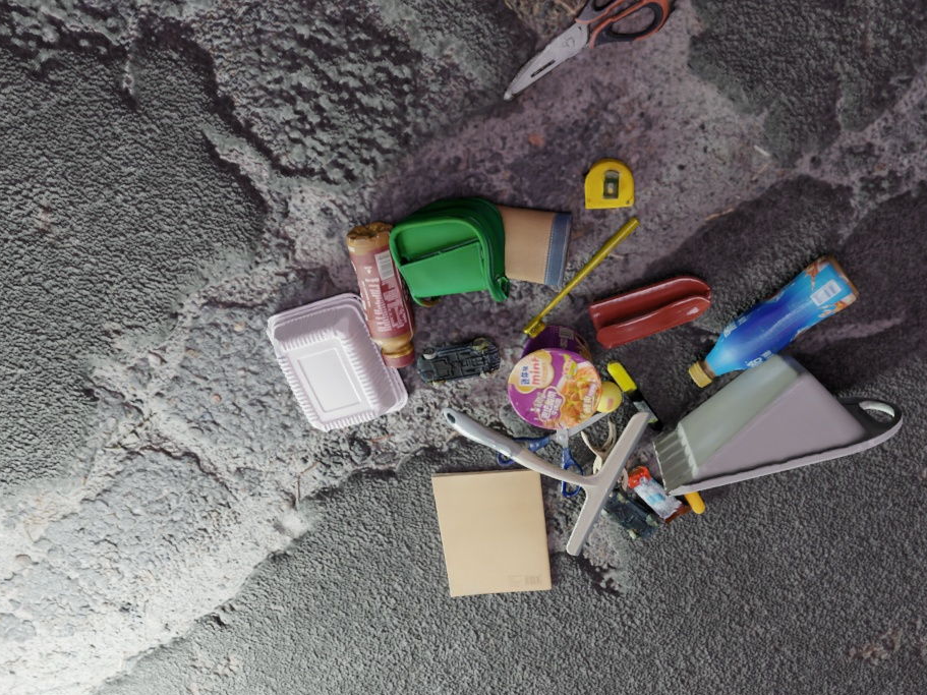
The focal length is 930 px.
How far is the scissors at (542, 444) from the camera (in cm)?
123.9
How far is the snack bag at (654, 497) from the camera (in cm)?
126.8
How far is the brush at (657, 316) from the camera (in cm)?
111.7
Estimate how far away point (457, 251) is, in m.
1.041
